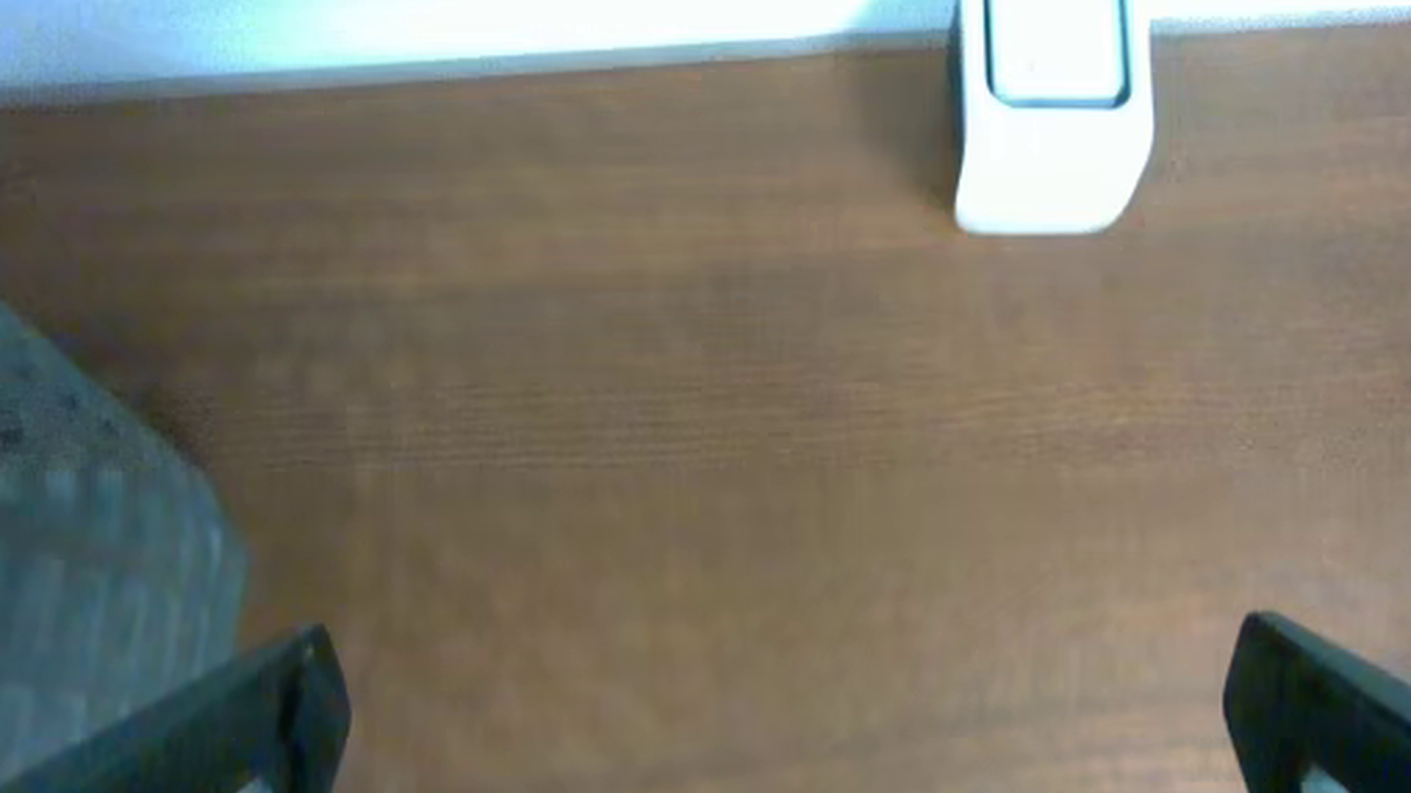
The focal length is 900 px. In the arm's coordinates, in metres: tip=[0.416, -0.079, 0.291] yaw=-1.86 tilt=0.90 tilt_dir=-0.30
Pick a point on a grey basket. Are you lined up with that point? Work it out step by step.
Grey basket: at (73, 547)
Spot straight below the gripper: (782, 749)
Offset right in the image ~ -0.211 m
Offset up in the image ~ 0.049 m
Image right, in the arm's axes = (cos(yaw), sin(yaw)) = (cos(-1.86), sin(-1.86)) = (-0.285, -0.958)
Image up, in the arm's axes = (-sin(yaw), cos(yaw)) = (0.958, -0.285)
Move = offset right * image right + offset up * image up = -0.211 * (-0.285, -0.958) + 0.049 * (0.958, -0.285) = (0.107, 0.188) m
Goal = tip + move = (0.416, -0.079) + (0.107, 0.188) = (0.523, 0.109) m
Distance to move = sqrt(0.107**2 + 0.188**2) = 0.216 m
Lined up (within 0.02 m)? 0.216 >= 0.02, so no
